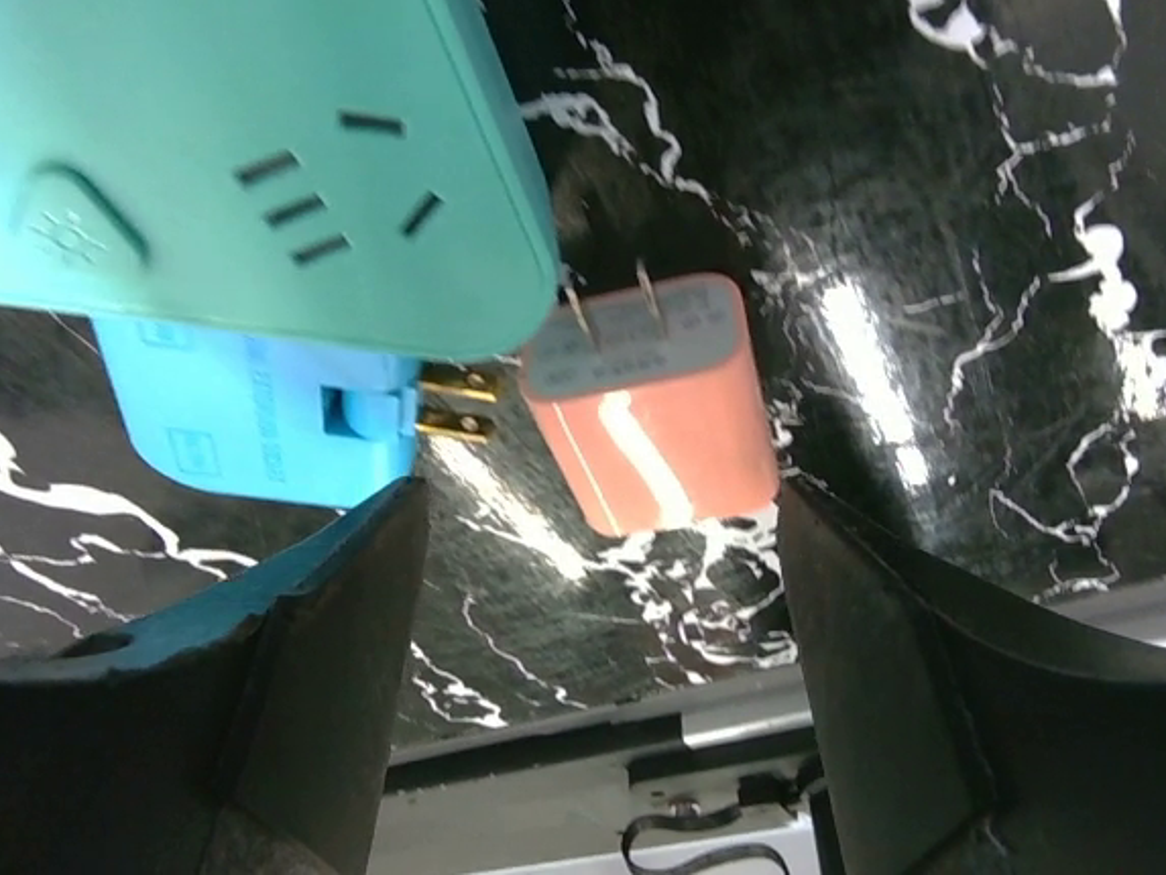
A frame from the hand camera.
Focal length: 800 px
Prompt: If a level laser beam moves downward across the image from its top, which of the pale green power strip or the plug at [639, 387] does it cross first?
Response: The pale green power strip.

Prompt: A robot ignoring depth compares the image sizes of the plug and the pale green power strip. Would it underestimate or overestimate the true size of the pale green power strip relative to the plug?
Response: Overestimate.

Prompt: If depth is the z coordinate along the optical axis, pointing away from the lens, is the depth of the plug higher than that of the pale green power strip?
Response: Yes.

Prompt: Want the pale green power strip closer to the image centre? Push it from which side, right or left?
Response: Left.

Prompt: Seen from the camera, does reaching the plug from its right put the hand between the pale green power strip and the plug?
Response: No.

